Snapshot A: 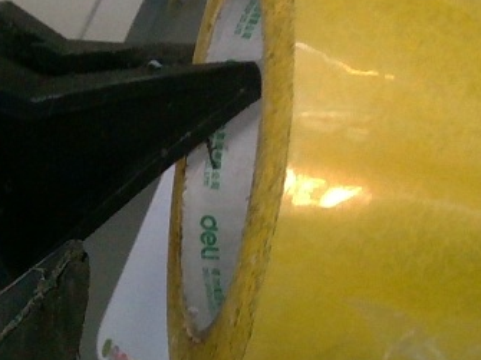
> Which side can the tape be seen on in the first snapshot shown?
right
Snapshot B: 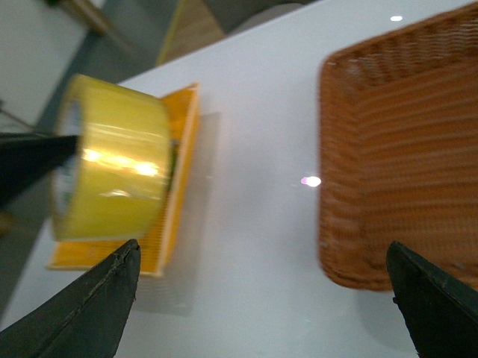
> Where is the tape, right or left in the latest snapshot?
left
